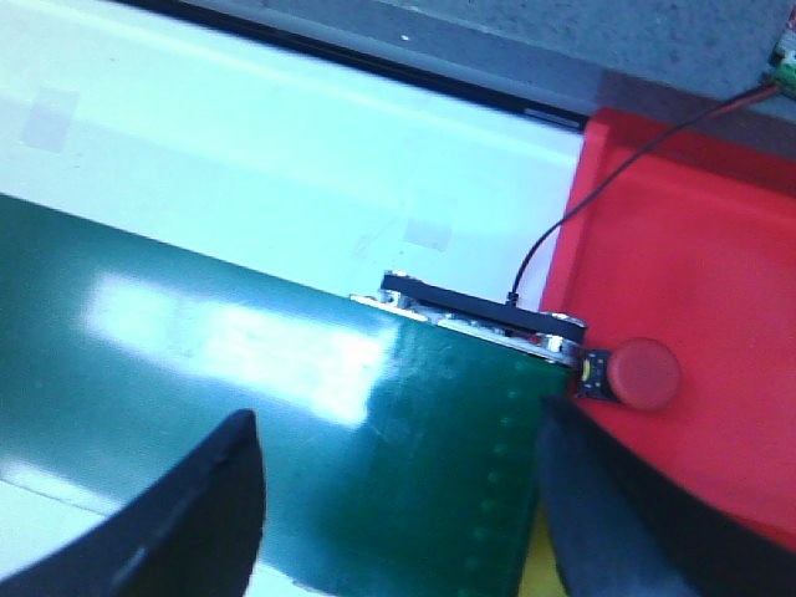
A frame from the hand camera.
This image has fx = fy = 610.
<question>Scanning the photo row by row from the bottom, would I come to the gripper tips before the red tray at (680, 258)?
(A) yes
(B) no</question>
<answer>(A)</answer>
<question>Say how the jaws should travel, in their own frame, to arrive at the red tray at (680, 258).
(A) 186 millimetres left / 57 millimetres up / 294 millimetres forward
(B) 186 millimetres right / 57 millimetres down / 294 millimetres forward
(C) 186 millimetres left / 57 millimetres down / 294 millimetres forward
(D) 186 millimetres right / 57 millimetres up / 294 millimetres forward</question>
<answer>(B)</answer>
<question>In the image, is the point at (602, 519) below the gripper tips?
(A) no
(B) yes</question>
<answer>(B)</answer>
